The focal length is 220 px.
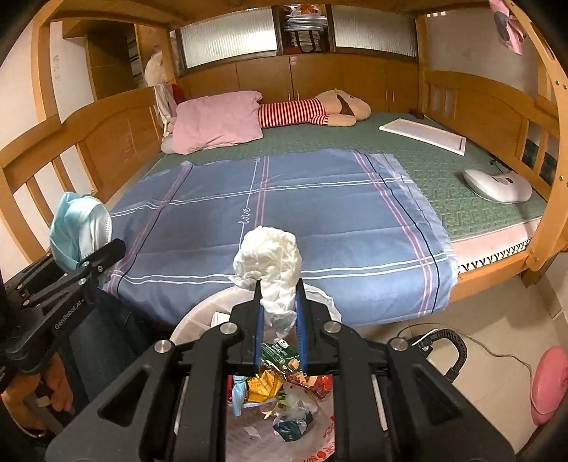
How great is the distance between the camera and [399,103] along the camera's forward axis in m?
1.345

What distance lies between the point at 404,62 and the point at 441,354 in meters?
1.871

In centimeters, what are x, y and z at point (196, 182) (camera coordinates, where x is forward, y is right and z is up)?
(73.6, -30.6, 17.6)

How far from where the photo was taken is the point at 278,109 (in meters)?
1.137

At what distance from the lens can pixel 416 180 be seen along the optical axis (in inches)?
23.20

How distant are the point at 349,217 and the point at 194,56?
1686mm

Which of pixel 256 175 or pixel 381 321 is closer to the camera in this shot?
pixel 381 321

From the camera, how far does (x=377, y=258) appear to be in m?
0.388

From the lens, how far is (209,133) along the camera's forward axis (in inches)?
39.37

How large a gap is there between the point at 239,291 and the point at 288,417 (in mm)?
230

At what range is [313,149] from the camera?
84.4 centimetres

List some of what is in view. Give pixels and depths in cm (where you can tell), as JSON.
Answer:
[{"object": "black cable", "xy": [458, 344]}, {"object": "wooden bed rail", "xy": [88, 141]}, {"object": "open plastic trash bag", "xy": [199, 323], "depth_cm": 30.7}, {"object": "crumpled white tissue", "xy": [268, 261]}, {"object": "blue plaid sheet", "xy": [284, 213], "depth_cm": 53.0}]

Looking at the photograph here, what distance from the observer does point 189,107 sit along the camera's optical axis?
1043 millimetres

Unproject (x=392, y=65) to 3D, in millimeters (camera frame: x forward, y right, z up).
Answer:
(1149, 845, 1259)

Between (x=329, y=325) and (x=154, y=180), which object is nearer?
(x=329, y=325)

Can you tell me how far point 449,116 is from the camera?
39.80 inches

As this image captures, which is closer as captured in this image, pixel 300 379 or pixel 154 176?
pixel 300 379

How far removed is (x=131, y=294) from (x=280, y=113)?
1156 millimetres
